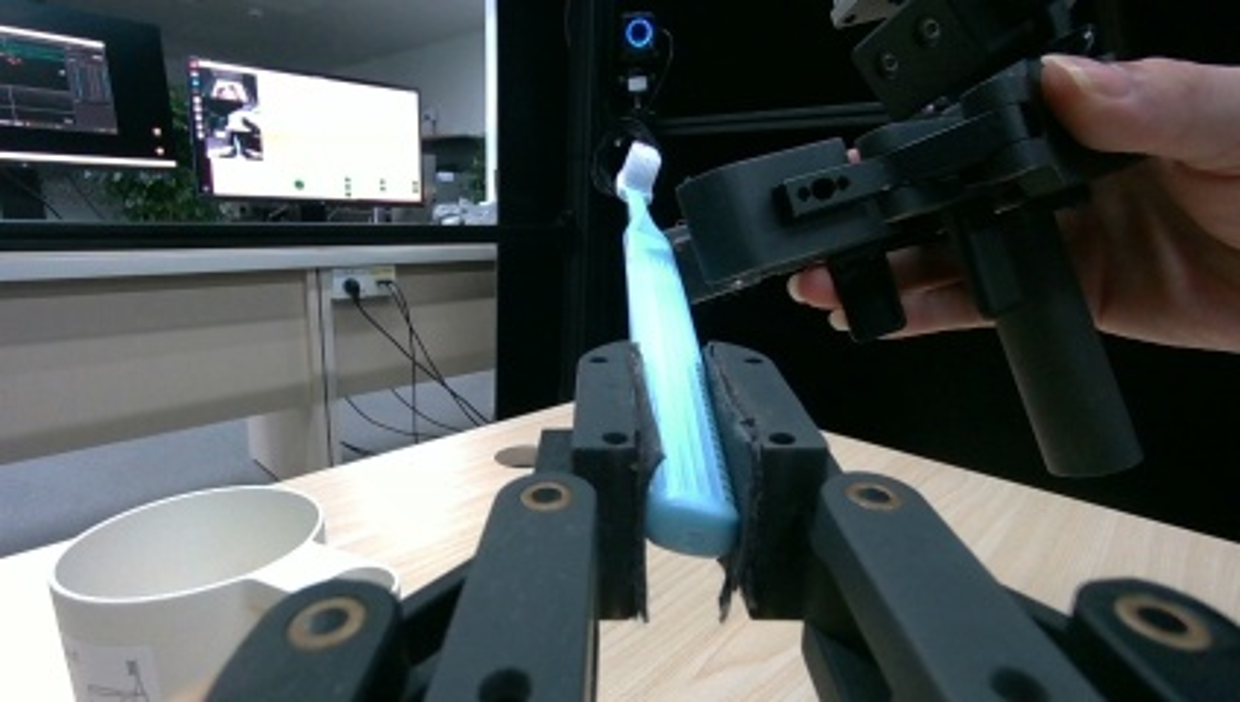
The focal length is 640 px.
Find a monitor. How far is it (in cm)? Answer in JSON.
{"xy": [308, 138], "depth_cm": 174.0}
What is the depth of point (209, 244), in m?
1.005
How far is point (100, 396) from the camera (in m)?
1.328
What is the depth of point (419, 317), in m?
1.741
